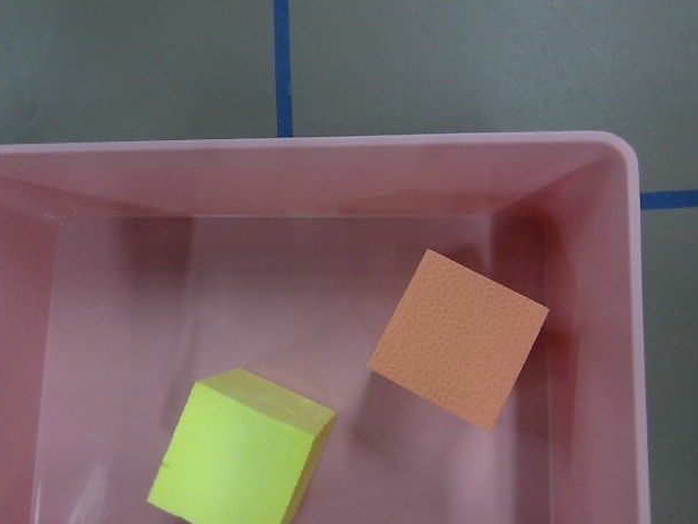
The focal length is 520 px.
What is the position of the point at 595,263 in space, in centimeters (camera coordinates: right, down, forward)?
(10.7, 0.0, 22.6)

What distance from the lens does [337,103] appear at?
0.321 meters

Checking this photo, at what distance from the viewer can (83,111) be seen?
34.2 cm

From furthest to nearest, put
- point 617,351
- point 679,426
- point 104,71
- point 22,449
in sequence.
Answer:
point 104,71
point 22,449
point 679,426
point 617,351

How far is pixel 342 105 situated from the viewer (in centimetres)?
32.1

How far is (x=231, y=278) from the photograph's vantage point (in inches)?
12.37

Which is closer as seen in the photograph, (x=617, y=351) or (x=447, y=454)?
(x=617, y=351)

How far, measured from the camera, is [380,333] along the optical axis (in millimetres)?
299

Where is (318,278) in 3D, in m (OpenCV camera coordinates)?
(-0.018, 0.010, 0.308)

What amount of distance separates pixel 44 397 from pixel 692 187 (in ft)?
1.314

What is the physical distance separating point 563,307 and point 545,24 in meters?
0.172

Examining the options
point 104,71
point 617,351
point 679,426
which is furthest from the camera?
point 104,71

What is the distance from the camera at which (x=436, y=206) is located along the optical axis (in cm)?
29.0

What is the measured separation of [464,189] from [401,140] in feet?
0.210

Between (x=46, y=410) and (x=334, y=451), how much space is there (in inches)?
7.06

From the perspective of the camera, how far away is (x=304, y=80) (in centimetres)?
32.6

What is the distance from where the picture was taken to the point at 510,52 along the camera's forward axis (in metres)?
0.312

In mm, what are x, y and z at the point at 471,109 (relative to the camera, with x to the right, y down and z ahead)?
(73, -91, 311)

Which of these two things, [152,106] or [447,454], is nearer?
[447,454]

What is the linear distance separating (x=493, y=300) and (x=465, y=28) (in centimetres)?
18.0

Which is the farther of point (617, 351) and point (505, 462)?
point (505, 462)

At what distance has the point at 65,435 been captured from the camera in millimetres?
316

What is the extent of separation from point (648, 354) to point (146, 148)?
27.4 cm
